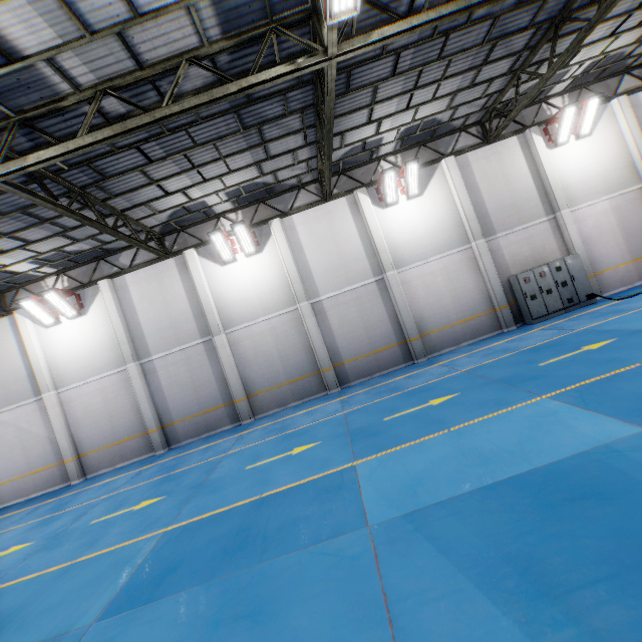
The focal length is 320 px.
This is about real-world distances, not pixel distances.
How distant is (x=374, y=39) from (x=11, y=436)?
1996 cm

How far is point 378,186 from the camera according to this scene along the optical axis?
46.6 ft

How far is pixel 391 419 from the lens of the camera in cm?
814

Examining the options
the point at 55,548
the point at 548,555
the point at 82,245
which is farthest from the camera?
the point at 82,245

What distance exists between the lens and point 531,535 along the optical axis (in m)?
3.35

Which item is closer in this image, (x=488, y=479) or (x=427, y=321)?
(x=488, y=479)

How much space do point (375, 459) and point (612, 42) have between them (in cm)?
1701

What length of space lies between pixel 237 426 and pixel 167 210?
9298 mm

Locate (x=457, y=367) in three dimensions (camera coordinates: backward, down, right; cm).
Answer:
(-1086, 158, 463)

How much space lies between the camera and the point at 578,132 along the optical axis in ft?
45.7

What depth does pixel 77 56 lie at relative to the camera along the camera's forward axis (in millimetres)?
6105

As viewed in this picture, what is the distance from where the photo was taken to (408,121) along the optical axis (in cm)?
1239

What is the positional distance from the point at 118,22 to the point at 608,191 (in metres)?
18.3

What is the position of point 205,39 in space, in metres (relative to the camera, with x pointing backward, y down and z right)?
(-6.55, -5.74, -2.36)

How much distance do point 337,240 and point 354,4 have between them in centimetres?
905

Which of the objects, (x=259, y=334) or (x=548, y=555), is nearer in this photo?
(x=548, y=555)

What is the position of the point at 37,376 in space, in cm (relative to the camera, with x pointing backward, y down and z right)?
(-1405, 244, -1240)

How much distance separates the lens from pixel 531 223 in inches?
557

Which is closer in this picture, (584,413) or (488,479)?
(488,479)

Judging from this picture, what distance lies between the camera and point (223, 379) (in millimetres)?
14164

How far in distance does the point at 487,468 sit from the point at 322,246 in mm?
11240

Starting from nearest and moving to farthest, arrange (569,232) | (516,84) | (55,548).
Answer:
(55,548), (516,84), (569,232)

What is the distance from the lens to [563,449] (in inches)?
179
